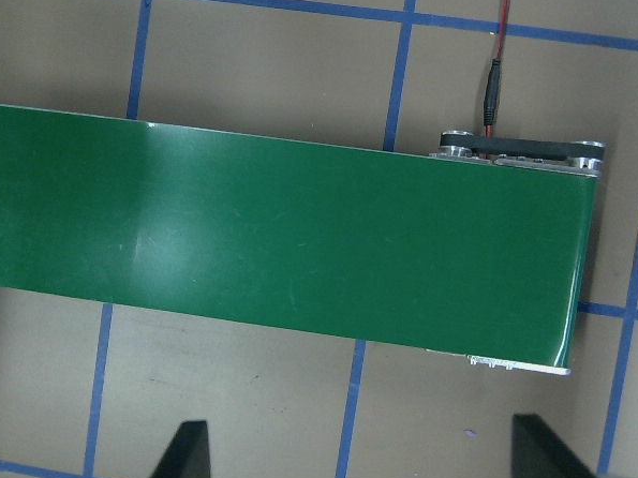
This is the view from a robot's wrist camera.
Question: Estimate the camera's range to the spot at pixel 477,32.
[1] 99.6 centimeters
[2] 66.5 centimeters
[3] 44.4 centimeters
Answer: 3

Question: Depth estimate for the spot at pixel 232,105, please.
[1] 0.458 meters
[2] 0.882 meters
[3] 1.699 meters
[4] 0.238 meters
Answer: 1

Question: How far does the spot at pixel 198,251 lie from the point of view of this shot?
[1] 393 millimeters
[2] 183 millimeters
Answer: 1

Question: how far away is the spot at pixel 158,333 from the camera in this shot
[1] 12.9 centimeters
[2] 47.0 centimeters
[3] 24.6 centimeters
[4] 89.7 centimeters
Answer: 2

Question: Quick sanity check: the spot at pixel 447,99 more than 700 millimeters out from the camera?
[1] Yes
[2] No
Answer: 2

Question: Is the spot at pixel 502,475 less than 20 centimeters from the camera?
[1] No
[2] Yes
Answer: 1

